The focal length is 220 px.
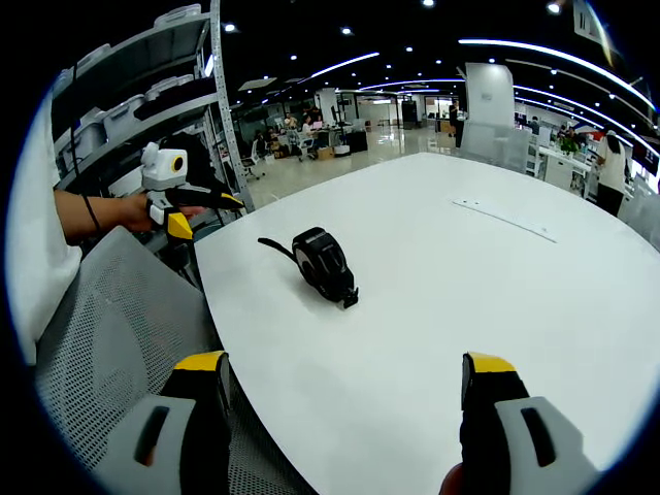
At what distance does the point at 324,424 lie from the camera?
0.539ft

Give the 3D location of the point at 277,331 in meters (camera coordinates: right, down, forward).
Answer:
(-0.080, 0.102, 0.267)

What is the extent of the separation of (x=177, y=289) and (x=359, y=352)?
0.989ft

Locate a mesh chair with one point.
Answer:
(124, 320)

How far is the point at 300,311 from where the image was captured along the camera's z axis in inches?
11.43

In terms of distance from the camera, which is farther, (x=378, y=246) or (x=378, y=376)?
(x=378, y=246)

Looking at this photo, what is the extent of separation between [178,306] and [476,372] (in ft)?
1.168

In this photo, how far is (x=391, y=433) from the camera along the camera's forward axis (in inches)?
5.81

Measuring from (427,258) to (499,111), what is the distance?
18.633 ft

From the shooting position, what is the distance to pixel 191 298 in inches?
12.14

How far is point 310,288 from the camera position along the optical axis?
1.071 ft

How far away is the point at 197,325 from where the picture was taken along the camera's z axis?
271 millimetres

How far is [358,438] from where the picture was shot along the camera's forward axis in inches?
5.84

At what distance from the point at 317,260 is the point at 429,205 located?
0.363 metres

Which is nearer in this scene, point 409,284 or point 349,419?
point 349,419

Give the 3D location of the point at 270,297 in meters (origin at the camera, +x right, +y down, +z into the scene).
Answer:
(-0.105, 0.067, 0.320)

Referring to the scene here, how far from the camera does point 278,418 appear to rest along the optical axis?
0.560ft

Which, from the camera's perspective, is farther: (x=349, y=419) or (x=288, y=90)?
(x=288, y=90)
